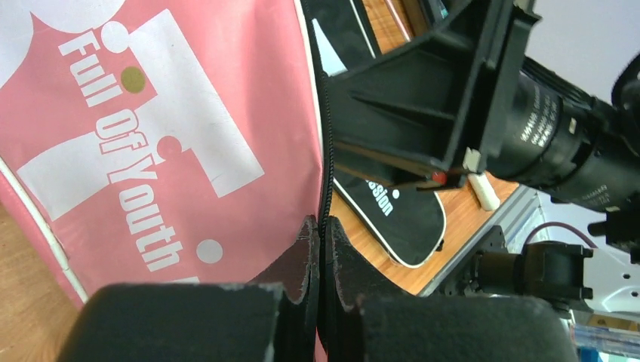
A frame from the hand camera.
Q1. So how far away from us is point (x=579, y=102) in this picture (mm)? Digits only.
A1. 170

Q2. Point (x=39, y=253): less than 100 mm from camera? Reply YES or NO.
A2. NO

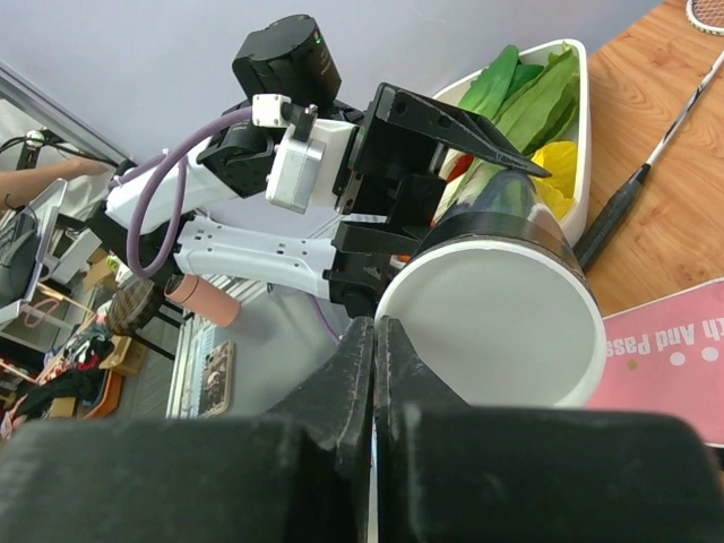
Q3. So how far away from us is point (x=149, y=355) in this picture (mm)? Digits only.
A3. 2907

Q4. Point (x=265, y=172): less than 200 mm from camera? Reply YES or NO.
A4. NO

